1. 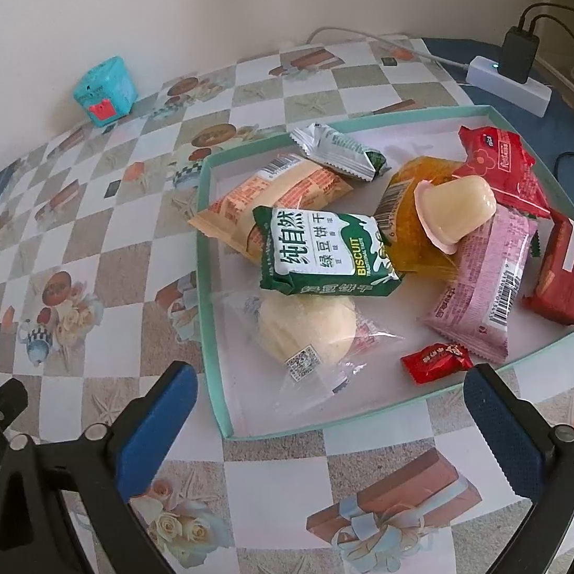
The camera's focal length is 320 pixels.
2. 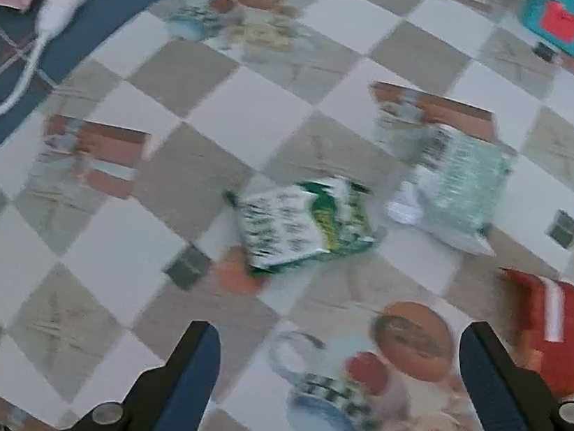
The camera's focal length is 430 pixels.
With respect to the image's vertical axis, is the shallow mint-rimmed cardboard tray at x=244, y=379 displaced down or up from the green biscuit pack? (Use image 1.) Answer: Down.
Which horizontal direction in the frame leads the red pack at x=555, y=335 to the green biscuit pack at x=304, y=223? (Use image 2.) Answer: Left.
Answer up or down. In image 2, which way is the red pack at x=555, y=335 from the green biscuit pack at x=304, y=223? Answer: Down.
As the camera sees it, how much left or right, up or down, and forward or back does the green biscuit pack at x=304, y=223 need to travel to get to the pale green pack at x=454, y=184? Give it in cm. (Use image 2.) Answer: Right by 8.5 cm, up by 2.2 cm, forward by 1.5 cm.
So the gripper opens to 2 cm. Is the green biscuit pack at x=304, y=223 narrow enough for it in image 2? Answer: No.
